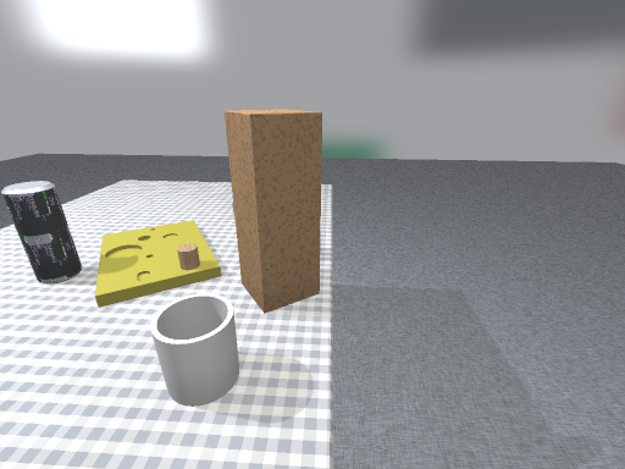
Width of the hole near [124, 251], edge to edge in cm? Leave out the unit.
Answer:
5.1
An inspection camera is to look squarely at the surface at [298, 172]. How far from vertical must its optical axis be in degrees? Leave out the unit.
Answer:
90
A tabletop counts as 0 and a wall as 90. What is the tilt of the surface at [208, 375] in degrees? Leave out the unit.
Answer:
89
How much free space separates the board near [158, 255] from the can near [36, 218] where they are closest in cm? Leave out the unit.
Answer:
2.5
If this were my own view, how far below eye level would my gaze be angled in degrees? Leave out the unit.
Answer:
24
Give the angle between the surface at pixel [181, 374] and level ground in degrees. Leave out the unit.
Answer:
89
